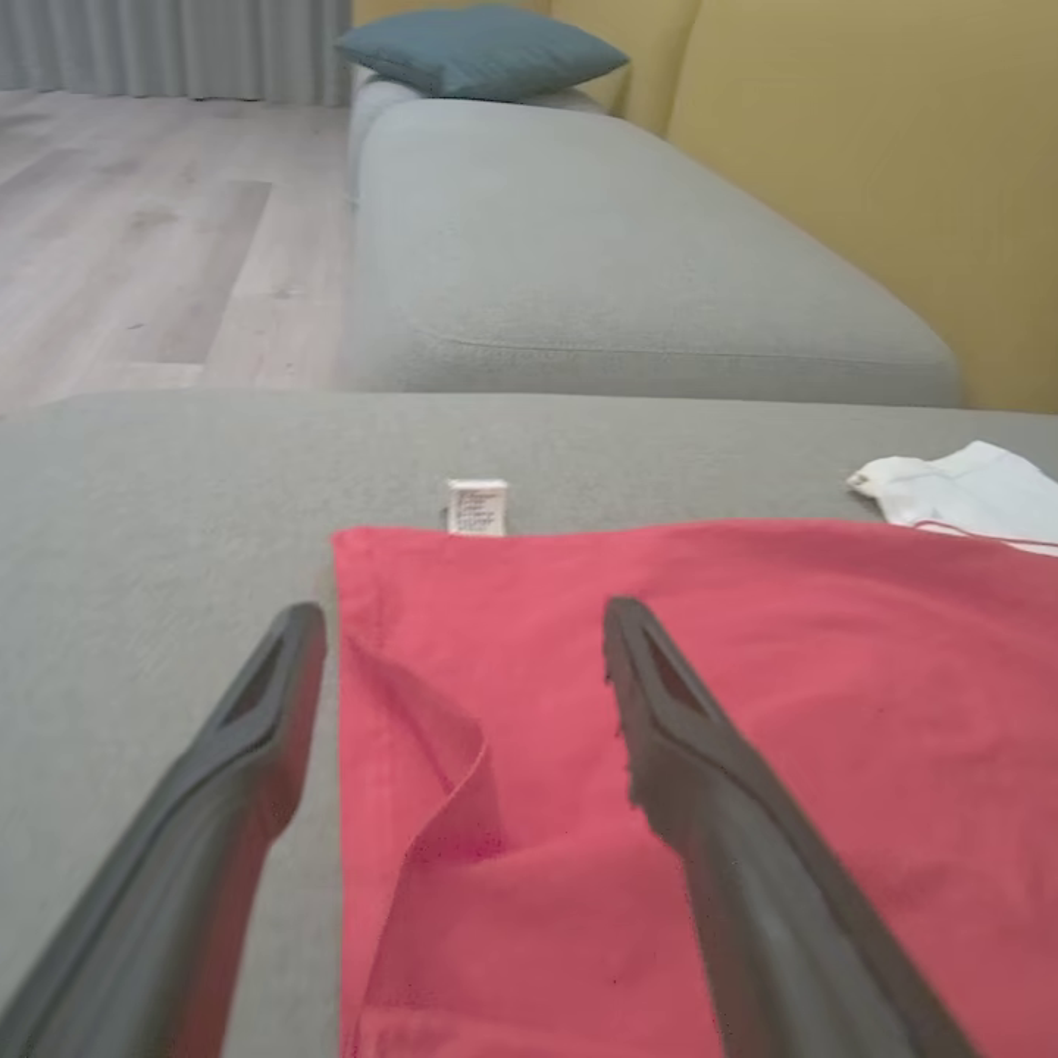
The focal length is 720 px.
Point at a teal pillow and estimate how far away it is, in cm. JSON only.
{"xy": [495, 53], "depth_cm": 141.9}
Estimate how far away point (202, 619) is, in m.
0.271
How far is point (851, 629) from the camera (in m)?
0.277
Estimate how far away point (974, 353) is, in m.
0.690
